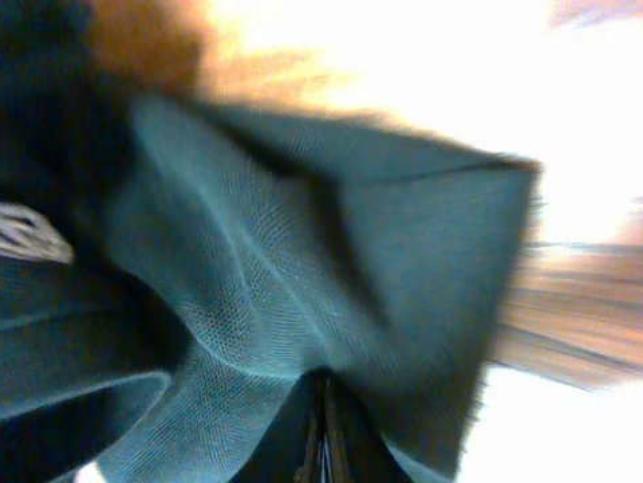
- So how far away from us is the small white logo at pixel x=12, y=231 in this picture?
- 4.7 inches
- what is distance of the fabric at pixel x=298, y=269 to the camera
- 3.9 inches
- Report the depth value at the spot at pixel x=403, y=374.
- 3.9 inches
- What's the distance to the spot at pixel x=237, y=244 from the camera position?
- 4.3 inches
- Estimate the camera's range to the spot at pixel x=290, y=52.
- 3.6 inches
- In the actual world, the spot at pixel x=290, y=52 is how far from the spot at pixel x=365, y=116?
- 0.8 inches
